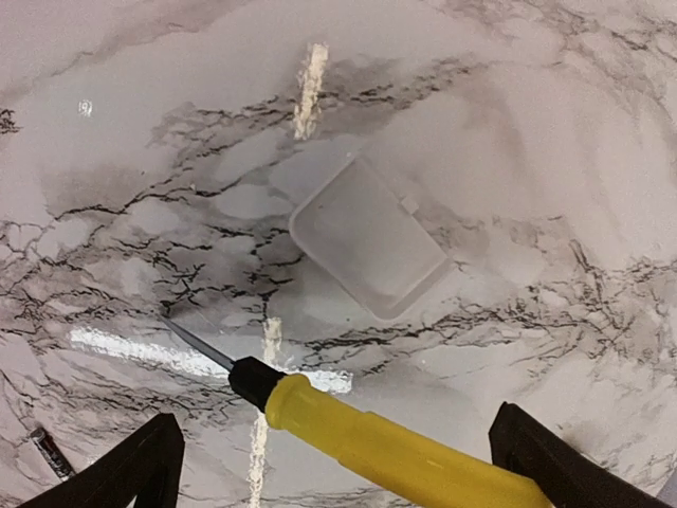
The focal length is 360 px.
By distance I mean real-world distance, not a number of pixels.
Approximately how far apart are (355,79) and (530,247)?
0.099 meters

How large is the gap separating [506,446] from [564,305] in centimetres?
9.1

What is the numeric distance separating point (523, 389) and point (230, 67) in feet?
0.642

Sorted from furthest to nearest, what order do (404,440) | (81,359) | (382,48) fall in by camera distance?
(81,359) → (382,48) → (404,440)

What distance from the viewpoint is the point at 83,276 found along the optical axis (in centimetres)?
13.2

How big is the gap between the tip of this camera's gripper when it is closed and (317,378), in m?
0.055

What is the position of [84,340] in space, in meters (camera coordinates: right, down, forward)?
(-0.113, 0.041, 0.138)

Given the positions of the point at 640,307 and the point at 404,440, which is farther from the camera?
the point at 640,307

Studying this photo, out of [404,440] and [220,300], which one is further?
[220,300]

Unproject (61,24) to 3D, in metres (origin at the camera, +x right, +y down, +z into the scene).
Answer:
(-0.114, -0.096, 0.105)

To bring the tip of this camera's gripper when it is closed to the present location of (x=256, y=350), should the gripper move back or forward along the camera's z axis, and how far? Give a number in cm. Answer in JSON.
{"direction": "forward", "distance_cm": 5.0}

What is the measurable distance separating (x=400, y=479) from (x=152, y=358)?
12.0cm

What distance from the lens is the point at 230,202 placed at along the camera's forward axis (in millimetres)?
129

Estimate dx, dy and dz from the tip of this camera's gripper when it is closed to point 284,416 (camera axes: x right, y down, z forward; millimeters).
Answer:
(-14, -9, -7)

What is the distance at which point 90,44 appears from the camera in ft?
0.358

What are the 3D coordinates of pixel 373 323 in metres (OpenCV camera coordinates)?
(0.017, 0.029, 0.144)

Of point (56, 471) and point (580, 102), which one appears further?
point (56, 471)

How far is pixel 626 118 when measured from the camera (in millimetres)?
129

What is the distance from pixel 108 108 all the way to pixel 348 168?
9.7 cm

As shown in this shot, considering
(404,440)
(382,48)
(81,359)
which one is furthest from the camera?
(81,359)

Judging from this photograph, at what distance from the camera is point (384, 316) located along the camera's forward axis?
143 mm

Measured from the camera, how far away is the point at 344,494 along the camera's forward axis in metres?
0.168

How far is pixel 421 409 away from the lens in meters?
0.156

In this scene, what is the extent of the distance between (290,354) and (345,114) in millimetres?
95

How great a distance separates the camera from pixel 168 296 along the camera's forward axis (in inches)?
5.35

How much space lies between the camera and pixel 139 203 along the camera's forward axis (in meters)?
0.126

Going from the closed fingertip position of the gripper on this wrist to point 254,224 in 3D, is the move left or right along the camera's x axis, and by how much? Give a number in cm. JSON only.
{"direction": "left", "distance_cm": 3.0}
